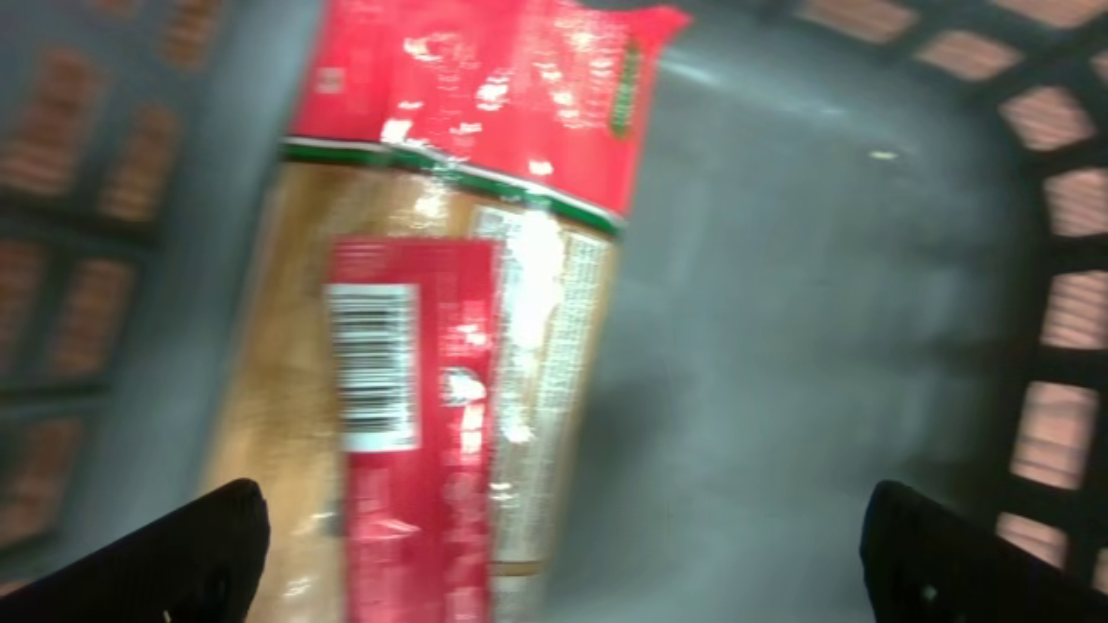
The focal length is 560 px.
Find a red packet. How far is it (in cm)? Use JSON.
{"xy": [412, 284], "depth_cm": 11.3}
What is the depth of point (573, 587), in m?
0.158
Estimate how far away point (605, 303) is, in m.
0.158
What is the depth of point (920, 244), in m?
0.167
